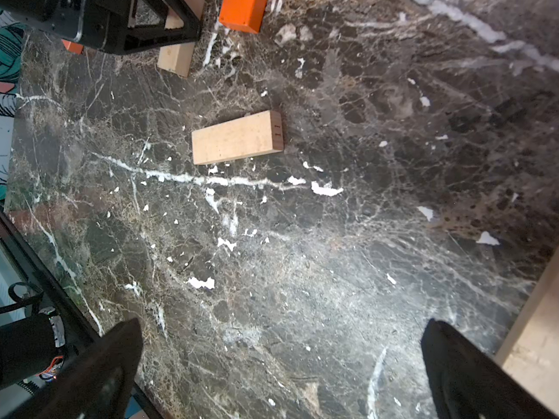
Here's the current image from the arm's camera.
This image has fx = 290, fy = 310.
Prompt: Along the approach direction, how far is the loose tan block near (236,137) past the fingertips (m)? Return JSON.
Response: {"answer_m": 0.128}

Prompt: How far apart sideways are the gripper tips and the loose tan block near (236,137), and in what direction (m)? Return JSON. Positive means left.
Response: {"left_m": 0.031}

